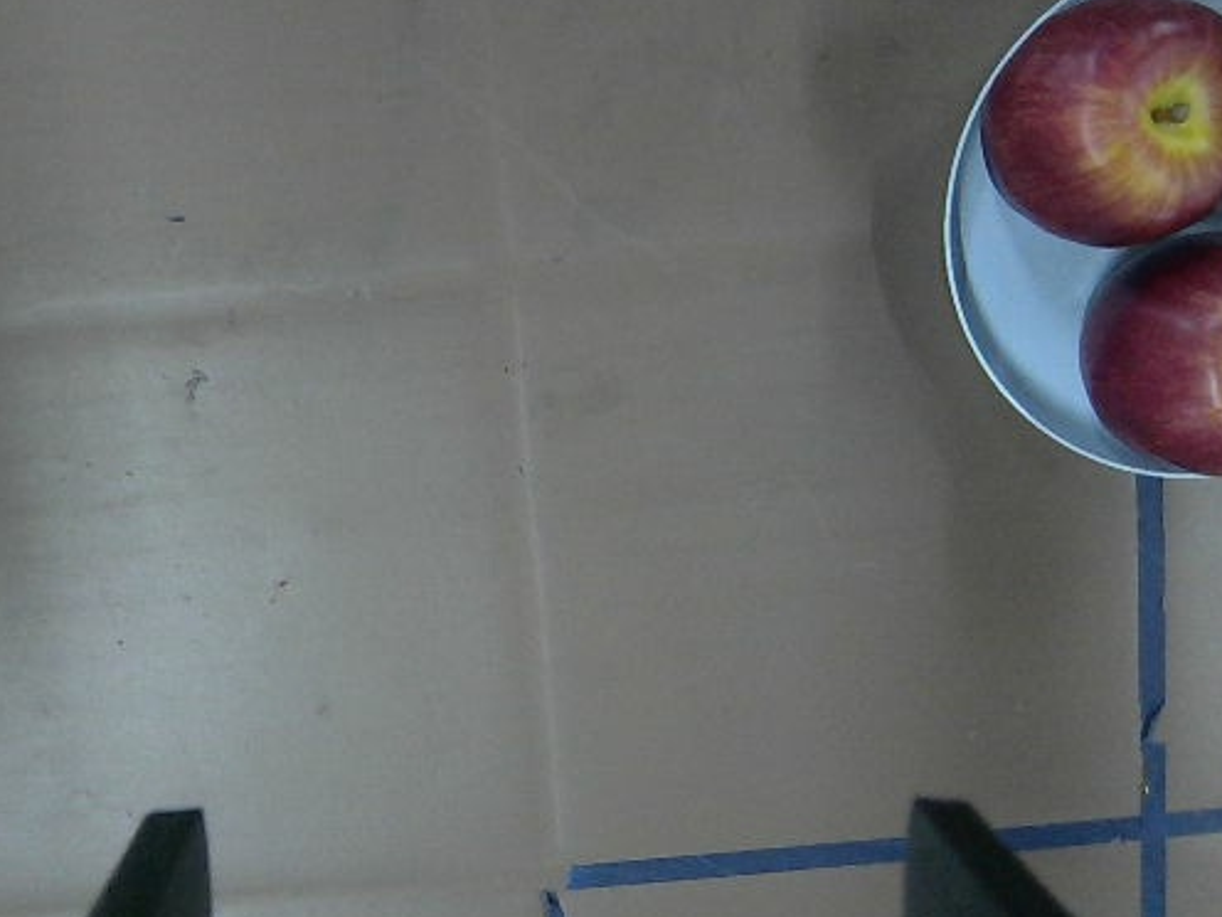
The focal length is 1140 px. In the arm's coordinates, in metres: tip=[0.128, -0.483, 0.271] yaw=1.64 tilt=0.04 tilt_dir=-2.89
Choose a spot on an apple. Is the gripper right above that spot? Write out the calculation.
Apple: pixel (1114, 117)
Where the gripper would land: (509, 531)
Error right in the picture ~ 0.180 m
Error up in the picture ~ 0.134 m
Picture right, in the arm's axes = (cos(yaw), sin(yaw)) = (cos(1.64), sin(1.64)) = (-0.069, 0.998)
Picture up, in the arm's axes = (-sin(yaw), cos(yaw)) = (-0.998, -0.069)
Move = error right * picture right + error up * picture up = 0.180 * (-0.069, 0.998) + 0.134 * (-0.998, -0.069) = (-0.146, 0.170) m
New position = tip + move = (0.128, -0.483) + (-0.146, 0.170) = (-0.018, -0.313) m
Distance to move = sqrt((-0.146)**2 + 0.170**2) = 0.224 m
Lined up (within 0.02 m)? 0.224 >= 0.02, so no
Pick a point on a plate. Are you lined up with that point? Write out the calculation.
Plate: pixel (1021, 282)
Where the gripper would land: (509, 531)
Error right in the picture ~ 0.184 m
Error up in the picture ~ 0.089 m
Picture right, in the arm's axes = (cos(yaw), sin(yaw)) = (cos(1.64), sin(1.64)) = (-0.069, 0.998)
Picture up, in the arm's axes = (-sin(yaw), cos(yaw)) = (-0.998, -0.069)
Move = error right * picture right + error up * picture up = 0.184 * (-0.069, 0.998) + 0.089 * (-0.998, -0.069) = (-0.102, 0.177) m
New position = tip + move = (0.128, -0.483) + (-0.102, 0.177) = (0.026, -0.306) m
Distance to move = sqrt((-0.102)**2 + 0.177**2) = 0.204 m
Lined up (within 0.02 m)? 0.204 >= 0.02, so no
